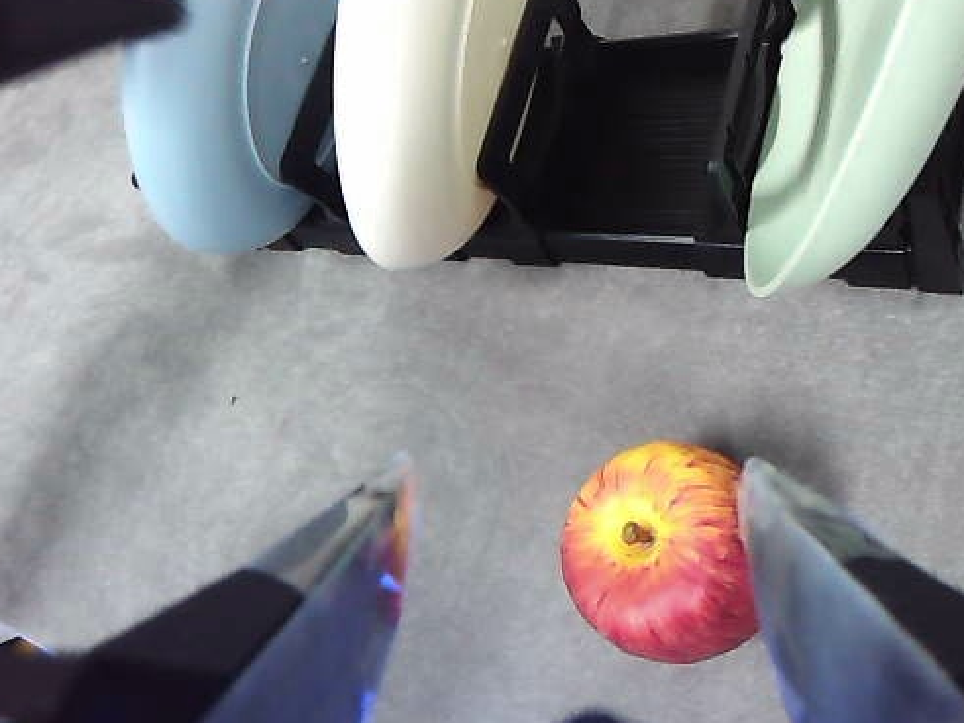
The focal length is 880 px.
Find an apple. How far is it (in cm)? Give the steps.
Position in the image: (654, 568)
Opposite edges: (642, 446), (667, 660)
Size in the image = √((667 - 642)² + (660 - 446)²) = 215 px
True size ≈ 6.7 cm
Depth = focal length × true size / size in the image = 880 × 6.7 / 215 = 27.4 cm
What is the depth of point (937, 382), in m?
0.319
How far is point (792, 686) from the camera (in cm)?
11.2
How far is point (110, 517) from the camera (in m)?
0.490
